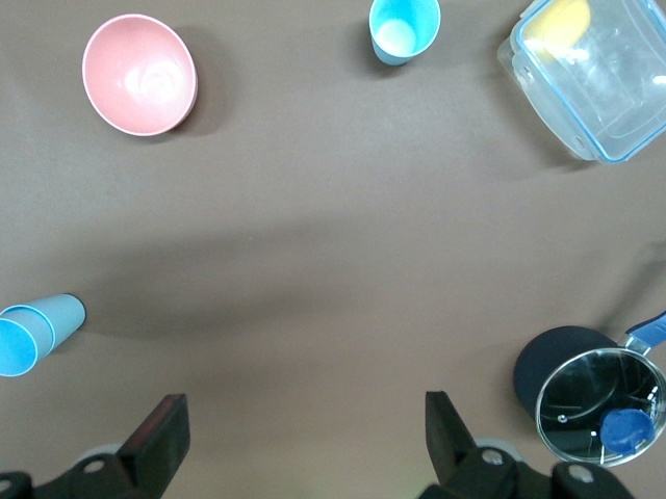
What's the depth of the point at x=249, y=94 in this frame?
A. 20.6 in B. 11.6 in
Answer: A. 20.6 in
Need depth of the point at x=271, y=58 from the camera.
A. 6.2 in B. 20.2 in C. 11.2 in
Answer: B. 20.2 in
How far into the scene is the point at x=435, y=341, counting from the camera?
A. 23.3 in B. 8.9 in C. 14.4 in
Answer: A. 23.3 in
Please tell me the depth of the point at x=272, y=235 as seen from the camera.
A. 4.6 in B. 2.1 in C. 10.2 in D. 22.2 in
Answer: D. 22.2 in
